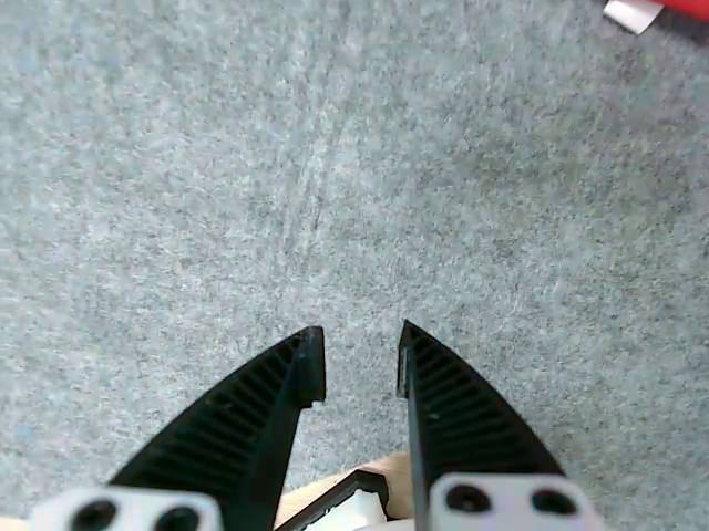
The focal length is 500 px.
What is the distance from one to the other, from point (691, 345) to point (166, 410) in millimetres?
215

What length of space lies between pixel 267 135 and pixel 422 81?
5.4 centimetres

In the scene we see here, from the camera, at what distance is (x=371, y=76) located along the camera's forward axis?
0.533ft

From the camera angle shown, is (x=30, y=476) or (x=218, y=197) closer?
(x=218, y=197)

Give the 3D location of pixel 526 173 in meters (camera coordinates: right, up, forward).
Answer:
(0.064, 0.030, 0.174)

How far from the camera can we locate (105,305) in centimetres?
19.6

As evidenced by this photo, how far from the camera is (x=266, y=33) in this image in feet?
0.518

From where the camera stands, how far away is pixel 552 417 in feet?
0.702

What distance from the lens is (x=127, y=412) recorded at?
0.215 meters

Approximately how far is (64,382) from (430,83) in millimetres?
185

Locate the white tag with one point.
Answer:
(635, 14)

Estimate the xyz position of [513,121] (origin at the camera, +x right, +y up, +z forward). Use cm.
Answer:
(5.7, 4.6, 16.7)

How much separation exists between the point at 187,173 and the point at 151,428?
11.5 cm

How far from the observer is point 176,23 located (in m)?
0.157

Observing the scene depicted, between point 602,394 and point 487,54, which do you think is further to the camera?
point 602,394

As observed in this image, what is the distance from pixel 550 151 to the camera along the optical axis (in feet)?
0.561

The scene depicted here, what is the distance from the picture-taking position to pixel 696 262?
0.611ft

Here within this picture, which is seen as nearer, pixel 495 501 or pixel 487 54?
pixel 495 501
